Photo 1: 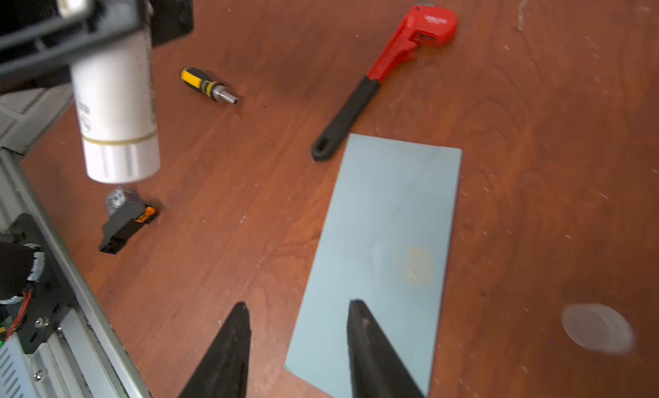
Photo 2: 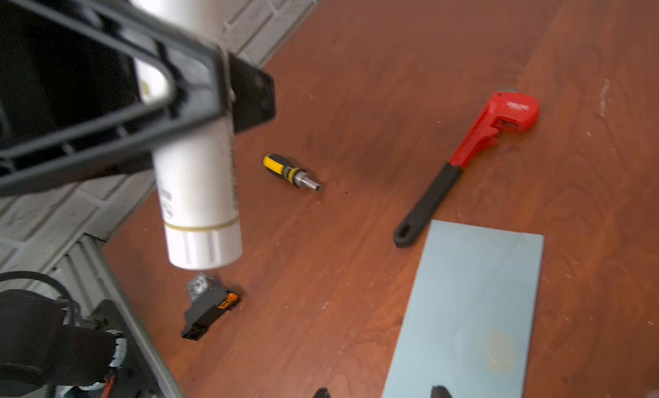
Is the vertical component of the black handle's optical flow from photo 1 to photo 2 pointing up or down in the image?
Down
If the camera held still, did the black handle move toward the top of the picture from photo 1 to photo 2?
No
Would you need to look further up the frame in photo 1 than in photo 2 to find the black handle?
Yes
